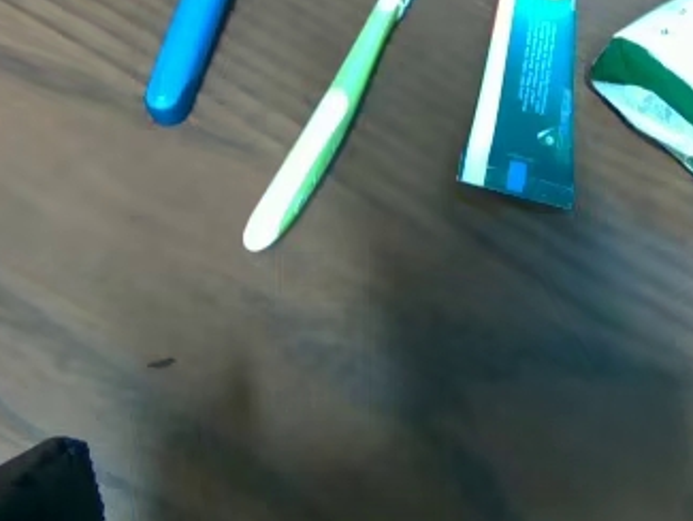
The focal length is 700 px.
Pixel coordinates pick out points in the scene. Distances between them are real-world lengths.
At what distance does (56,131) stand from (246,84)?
0.171ft

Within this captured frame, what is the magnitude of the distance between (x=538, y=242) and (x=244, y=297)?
80mm

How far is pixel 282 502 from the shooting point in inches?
6.41

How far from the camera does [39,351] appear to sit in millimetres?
172

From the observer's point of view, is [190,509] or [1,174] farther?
[1,174]

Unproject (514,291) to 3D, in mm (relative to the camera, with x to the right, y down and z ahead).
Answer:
(45, 8, 182)

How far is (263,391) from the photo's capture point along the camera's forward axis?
0.171 meters

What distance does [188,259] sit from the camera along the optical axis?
0.181 meters

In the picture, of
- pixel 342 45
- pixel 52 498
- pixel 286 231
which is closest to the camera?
pixel 52 498

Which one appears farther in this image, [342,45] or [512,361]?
[342,45]

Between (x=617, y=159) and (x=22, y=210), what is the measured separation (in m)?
0.163

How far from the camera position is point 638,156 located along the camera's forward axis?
197 mm

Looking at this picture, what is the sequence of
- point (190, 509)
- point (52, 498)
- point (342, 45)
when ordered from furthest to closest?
point (342, 45), point (190, 509), point (52, 498)

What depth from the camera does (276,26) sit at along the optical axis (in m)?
0.206

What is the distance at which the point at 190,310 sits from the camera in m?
0.176

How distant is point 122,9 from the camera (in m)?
0.205

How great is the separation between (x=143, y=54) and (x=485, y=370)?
0.129m

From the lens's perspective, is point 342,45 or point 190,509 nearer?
point 190,509

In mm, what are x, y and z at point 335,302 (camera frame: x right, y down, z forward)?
(-2, 10, 179)

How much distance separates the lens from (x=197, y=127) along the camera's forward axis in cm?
19.3

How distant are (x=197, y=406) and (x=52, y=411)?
0.033 m

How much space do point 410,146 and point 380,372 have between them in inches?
2.53

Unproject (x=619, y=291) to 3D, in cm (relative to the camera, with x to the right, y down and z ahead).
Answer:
(7.4, 0.8, 18.3)
